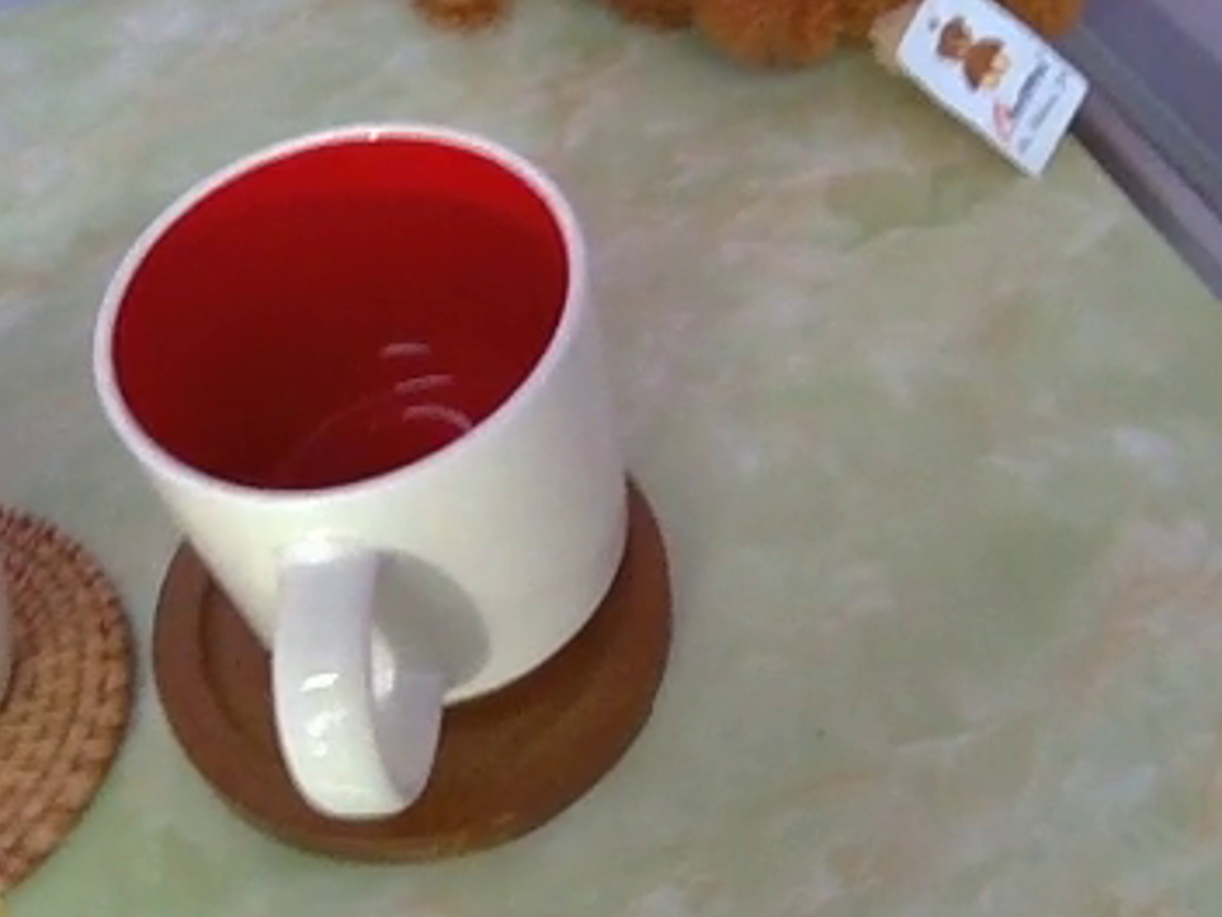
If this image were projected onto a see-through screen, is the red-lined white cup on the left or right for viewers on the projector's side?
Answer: Left.
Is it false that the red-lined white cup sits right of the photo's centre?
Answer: Yes.
